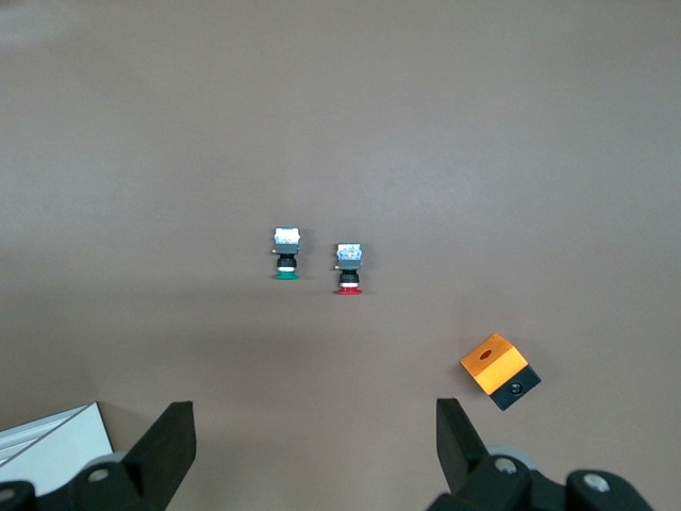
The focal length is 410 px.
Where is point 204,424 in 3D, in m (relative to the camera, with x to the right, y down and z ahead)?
(-0.225, 0.272, 0.667)

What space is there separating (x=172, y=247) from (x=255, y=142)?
0.685 feet

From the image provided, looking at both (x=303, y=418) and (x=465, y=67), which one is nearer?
(x=465, y=67)

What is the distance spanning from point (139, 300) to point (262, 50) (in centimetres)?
43.0

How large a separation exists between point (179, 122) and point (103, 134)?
120 millimetres

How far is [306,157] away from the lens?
0.624 metres

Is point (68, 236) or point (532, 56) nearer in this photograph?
point (532, 56)

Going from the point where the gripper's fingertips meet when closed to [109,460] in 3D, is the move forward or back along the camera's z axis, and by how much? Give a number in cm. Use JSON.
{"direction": "back", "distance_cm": 4.9}

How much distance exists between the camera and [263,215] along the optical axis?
0.634m

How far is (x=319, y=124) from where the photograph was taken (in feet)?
2.031

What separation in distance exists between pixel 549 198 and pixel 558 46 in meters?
0.222

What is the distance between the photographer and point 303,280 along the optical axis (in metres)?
0.642

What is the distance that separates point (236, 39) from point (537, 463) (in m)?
0.814

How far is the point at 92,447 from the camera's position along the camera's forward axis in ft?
2.052

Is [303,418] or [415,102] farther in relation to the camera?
[303,418]

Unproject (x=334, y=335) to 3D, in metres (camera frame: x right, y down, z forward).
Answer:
(-0.013, 0.124, 0.649)

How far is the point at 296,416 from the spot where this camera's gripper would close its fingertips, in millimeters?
541

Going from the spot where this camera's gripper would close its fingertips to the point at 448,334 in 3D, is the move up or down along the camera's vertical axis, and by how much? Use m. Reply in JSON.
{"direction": "down", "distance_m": 0.062}

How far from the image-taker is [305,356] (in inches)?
25.71

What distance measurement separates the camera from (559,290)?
2.080 ft

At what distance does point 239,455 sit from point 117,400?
21.9cm

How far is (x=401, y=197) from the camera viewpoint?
62.7 cm

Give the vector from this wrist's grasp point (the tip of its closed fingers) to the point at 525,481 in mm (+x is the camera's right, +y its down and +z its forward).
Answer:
(55, -5, -65)

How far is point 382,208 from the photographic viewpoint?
2.063 ft

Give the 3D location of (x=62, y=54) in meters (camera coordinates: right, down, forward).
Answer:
(-0.425, -0.307, 0.618)
